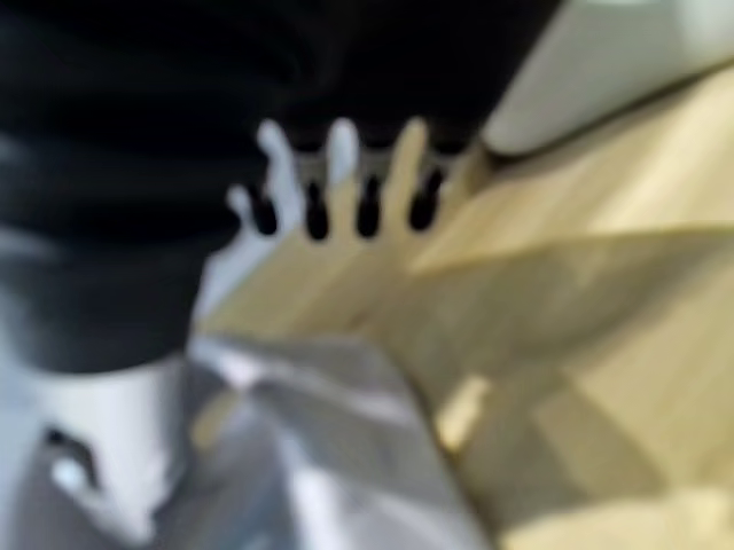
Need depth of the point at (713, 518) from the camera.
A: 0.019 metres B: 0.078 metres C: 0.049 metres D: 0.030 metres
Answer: B: 0.078 metres
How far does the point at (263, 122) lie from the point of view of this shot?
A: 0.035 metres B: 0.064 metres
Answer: B: 0.064 metres
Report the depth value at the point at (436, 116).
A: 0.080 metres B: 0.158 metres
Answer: A: 0.080 metres
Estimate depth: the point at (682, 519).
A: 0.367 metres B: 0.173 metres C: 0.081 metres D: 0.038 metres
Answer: C: 0.081 metres
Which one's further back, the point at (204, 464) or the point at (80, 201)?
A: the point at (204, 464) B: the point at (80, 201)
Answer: A: the point at (204, 464)
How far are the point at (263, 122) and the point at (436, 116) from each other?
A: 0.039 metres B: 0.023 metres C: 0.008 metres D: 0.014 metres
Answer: A: 0.039 metres
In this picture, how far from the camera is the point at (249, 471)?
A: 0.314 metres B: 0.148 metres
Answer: B: 0.148 metres
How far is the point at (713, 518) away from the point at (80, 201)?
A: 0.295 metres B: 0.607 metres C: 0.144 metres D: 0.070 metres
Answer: C: 0.144 metres
